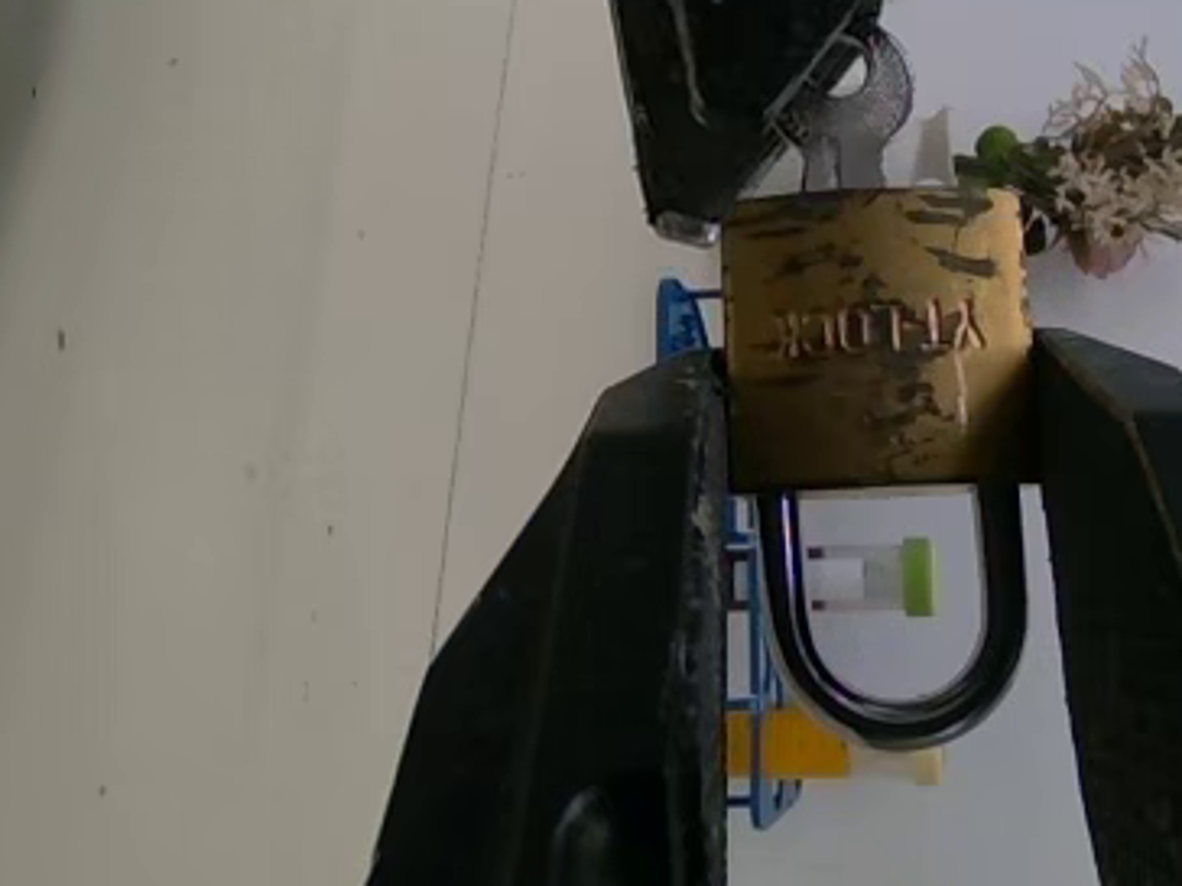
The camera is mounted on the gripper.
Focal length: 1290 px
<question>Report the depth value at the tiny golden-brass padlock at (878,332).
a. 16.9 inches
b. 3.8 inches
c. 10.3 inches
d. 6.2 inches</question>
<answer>b</answer>
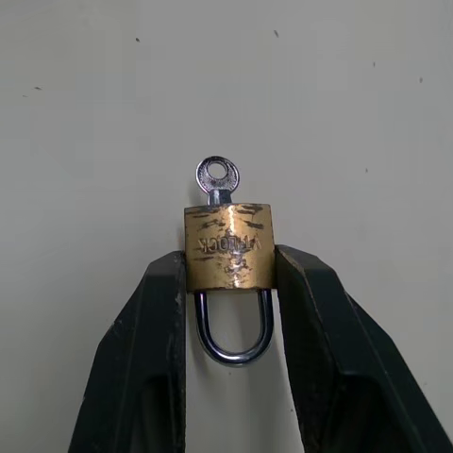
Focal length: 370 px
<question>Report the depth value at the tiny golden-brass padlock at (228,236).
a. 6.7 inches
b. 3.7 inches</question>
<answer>b</answer>
